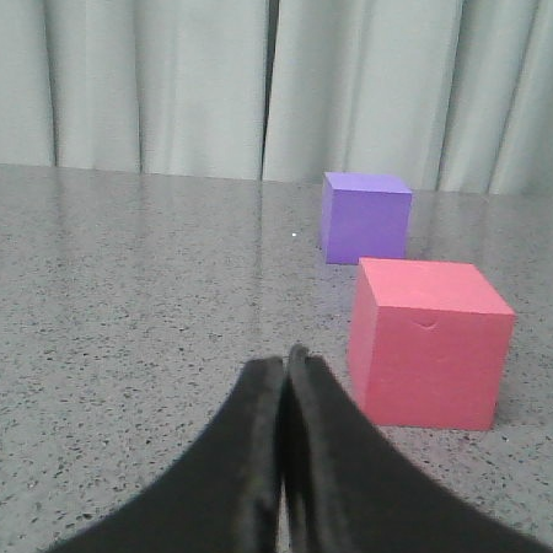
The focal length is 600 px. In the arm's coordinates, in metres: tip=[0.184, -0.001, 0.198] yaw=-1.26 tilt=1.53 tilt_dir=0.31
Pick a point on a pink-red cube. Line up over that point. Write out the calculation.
Pink-red cube: at (431, 325)
Where the gripper would land: below the picture
Gap right in the picture ≈ 0.071 m
Gap up in the picture ≈ 0.138 m
Picture right, in the arm's axes = (cos(yaw), sin(yaw)) = (cos(-1.26), sin(-1.26)) = (0.306, -0.952)
Picture up, in the arm's axes = (-sin(yaw), cos(yaw)) = (0.952, 0.306)
Move = gap right × picture right + gap up × picture up = 0.071 × (0.306, -0.952) + 0.138 × (0.952, 0.306) = (0.153, -0.025) m
Goal = tip + move = (0.184, -0.001) + (0.153, -0.025) = (0.337, -0.026) m
Length of the move = √(0.153² + (-0.025)²) = 0.155 m
Lined up already (within 0.02 m)? 0.155 ≥ 0.02, so no
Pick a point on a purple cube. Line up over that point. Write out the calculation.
Purple cube: at (365, 208)
Where the gripper would land: below the picture
Gap right in the picture ≈ 0.072 m
Gap up in the picture ≈ 0.344 m
Picture right, in the arm's axes = (cos(yaw), sin(yaw)) = (cos(-1.26), sin(-1.26)) = (0.306, -0.952)
Picture up, in the arm's axes = (-sin(yaw), cos(yaw)) = (0.952, 0.306)
Move = gap right × picture right + gap up × picture up = 0.072 × (0.306, -0.952) + 0.344 × (0.952, 0.306) = (0.350, 0.037) m
Goal = tip + move = (0.184, -0.001) + (0.350, 0.037) = (0.534, 0.036) m
Length of the move = √(0.350² + 0.037²) = 0.352 m
Lined up already (within 0.02 m)? 0.352 ≥ 0.02, so no
